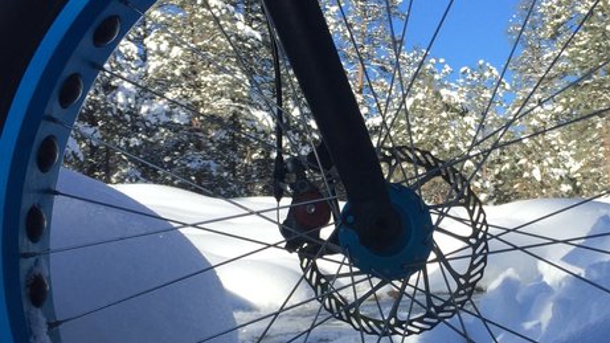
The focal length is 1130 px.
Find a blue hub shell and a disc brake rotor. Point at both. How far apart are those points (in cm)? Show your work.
Blue hub shell: at (401, 245), depth ≈ 80.2 cm
Disc brake rotor: at (424, 281), depth ≈ 88.0 cm
Offset across the image ≈ 3.5 cm
Depth offset = 88.0 - 80.2 = 7.8 cm
Total distance = sqrt(offset across the image^2 + depth offset^2) = sqrt(3.5^2 + 7.8^2) = 8.5 cm
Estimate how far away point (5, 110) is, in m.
0.73
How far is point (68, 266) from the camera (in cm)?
92.1
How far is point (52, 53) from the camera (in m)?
0.74
